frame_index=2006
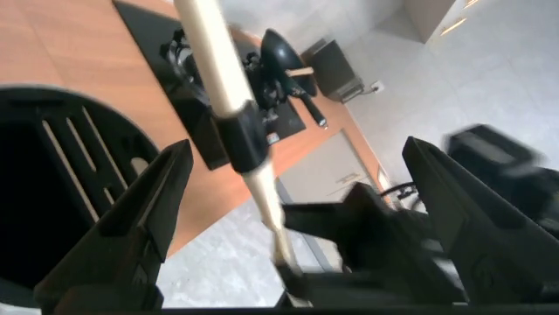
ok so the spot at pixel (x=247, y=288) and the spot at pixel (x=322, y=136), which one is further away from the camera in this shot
The spot at pixel (x=247, y=288)

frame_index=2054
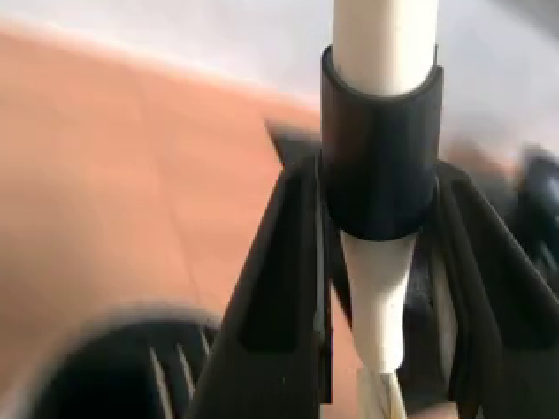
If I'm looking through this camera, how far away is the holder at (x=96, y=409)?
~0.8 feet

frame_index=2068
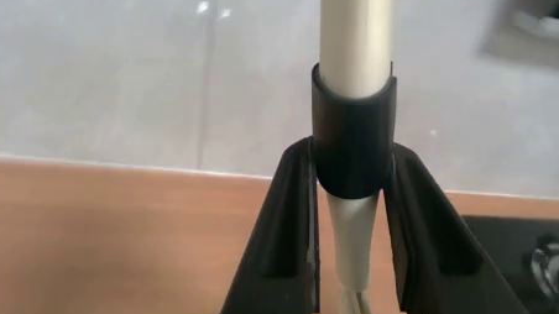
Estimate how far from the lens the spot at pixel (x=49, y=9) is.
~1.7 feet

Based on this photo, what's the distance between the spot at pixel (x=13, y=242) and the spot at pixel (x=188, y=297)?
~0.7 feet

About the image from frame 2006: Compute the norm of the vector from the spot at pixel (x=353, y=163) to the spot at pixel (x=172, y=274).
~4.4 feet

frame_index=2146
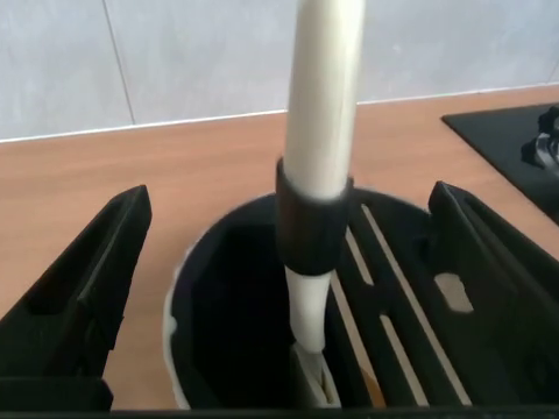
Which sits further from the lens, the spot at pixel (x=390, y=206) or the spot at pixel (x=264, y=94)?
The spot at pixel (x=264, y=94)

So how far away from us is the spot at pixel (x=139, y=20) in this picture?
~1.6 feet

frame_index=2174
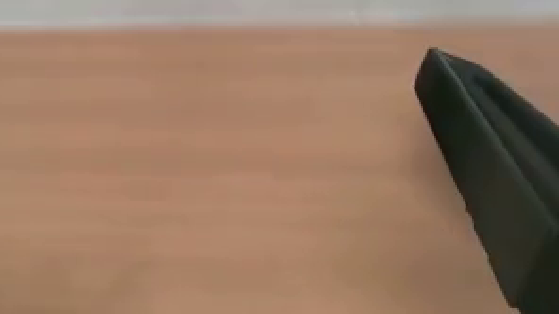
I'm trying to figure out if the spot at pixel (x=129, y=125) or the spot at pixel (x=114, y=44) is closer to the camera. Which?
The spot at pixel (x=129, y=125)

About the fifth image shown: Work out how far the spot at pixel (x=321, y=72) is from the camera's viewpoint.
~2.7 feet

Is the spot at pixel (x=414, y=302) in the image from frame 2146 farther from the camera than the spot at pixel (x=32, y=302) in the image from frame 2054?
No

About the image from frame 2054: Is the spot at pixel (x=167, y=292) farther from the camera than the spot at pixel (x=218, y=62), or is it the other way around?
The spot at pixel (x=218, y=62)

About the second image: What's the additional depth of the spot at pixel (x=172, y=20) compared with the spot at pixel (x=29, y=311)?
~0.7 feet

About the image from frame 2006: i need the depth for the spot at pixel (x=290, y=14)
~3.9 feet

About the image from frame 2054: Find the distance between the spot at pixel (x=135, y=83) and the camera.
~2.3 feet

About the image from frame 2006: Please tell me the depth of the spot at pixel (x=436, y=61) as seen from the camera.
~6.2 feet

